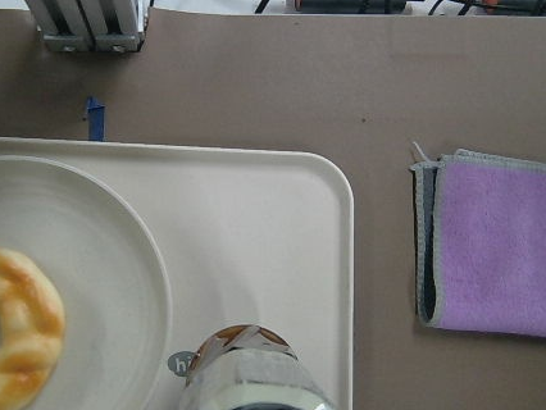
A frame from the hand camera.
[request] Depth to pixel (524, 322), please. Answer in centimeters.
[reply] Looks like 39.9 centimeters.
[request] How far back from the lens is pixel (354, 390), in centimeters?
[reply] The camera is 39.6 centimeters from pixel (354, 390).
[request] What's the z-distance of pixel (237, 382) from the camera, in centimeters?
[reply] About 20.7 centimeters.
